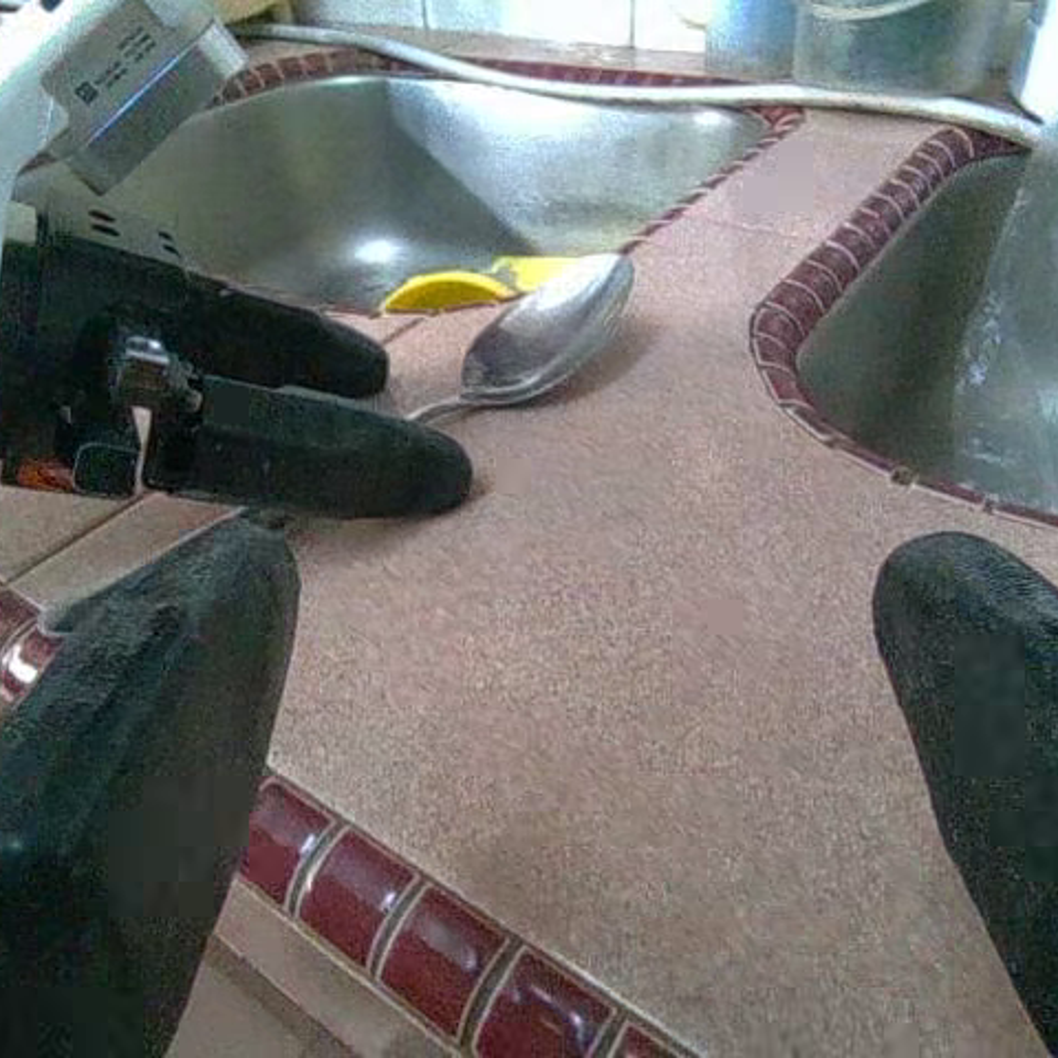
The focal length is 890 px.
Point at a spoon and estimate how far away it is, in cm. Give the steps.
Location: (563, 325)
Edge pixels: (447, 416), (631, 268)
Apparent size = √((631 - 447)² + (416 - 268)²) = 236 px
Physical size ≈ 7.1 cm
Depth = focal length · physical size / apparent size = 890 · 7.1 / 236 = 26.8 cm
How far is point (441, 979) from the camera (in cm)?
14.2
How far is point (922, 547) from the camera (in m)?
0.10
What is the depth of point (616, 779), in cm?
16.3
